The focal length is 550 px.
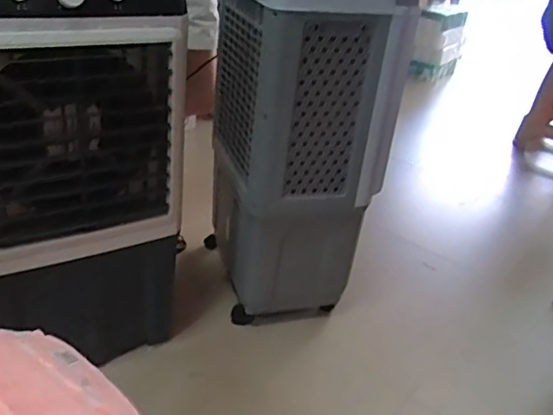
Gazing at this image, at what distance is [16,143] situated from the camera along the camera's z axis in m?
0.937

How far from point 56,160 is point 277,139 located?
439 mm

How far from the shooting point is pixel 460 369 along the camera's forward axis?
1319 mm

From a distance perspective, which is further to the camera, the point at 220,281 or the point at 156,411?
the point at 220,281

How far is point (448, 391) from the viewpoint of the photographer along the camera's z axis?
4.220ft

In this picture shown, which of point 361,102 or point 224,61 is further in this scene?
point 224,61

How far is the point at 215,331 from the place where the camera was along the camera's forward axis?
1.392 meters

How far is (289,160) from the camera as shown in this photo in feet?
3.927

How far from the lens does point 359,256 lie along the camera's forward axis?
164.1 centimetres

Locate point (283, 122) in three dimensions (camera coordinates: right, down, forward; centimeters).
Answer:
(1.5, -17.5, 113.5)

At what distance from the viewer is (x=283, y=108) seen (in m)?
1.109

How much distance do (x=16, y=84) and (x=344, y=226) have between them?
780 mm

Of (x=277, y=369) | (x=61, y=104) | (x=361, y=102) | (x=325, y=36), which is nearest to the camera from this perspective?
(x=61, y=104)

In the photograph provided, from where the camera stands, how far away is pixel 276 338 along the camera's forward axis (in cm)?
138.6

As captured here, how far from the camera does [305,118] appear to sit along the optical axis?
1150 millimetres

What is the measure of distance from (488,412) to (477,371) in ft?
0.340

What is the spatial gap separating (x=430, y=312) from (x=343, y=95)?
735mm

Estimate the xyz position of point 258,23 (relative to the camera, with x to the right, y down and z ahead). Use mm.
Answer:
(-36, -377, 1113)

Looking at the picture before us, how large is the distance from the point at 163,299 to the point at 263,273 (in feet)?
0.799

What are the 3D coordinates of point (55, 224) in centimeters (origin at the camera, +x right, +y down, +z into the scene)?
(-41.1, 3.1, 101.9)

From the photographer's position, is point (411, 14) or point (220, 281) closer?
point (411, 14)

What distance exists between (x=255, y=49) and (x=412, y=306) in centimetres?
85.2

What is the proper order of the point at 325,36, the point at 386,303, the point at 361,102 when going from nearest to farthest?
the point at 325,36 < the point at 361,102 < the point at 386,303
